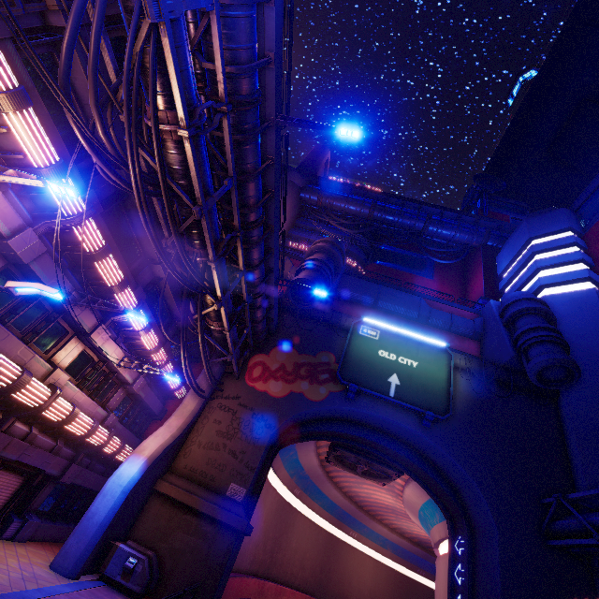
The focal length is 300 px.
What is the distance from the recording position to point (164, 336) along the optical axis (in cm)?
1812

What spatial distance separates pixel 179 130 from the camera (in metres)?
8.32

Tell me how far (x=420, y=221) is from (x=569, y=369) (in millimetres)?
29120

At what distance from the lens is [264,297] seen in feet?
61.2

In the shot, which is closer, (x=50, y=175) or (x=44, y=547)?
(x=50, y=175)

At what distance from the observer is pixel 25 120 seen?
7.80 meters

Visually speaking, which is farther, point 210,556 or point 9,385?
point 210,556

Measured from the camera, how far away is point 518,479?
58.1 ft

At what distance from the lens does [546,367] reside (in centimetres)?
1881

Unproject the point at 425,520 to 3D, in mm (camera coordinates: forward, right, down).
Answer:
(26281, 11046, 19423)

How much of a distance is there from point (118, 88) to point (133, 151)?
6.41 feet

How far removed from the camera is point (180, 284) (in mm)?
17797

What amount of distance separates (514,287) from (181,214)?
34313 mm

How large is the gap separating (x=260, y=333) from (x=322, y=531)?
31.8 metres

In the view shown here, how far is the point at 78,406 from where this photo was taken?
1320 cm

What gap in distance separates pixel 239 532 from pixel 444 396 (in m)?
14.6

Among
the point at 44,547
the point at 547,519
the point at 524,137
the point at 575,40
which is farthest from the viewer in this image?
the point at 524,137

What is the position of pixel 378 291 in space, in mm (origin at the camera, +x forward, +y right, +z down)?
(28641, 7563, -761)

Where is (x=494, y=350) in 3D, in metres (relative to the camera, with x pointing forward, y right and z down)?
(23.48, 15.30, 4.00)

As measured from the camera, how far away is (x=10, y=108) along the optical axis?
24.3 ft

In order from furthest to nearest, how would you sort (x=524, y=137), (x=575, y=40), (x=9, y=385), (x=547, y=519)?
(x=524, y=137)
(x=575, y=40)
(x=547, y=519)
(x=9, y=385)

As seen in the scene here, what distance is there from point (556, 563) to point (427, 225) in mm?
36929

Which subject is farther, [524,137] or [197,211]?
[524,137]
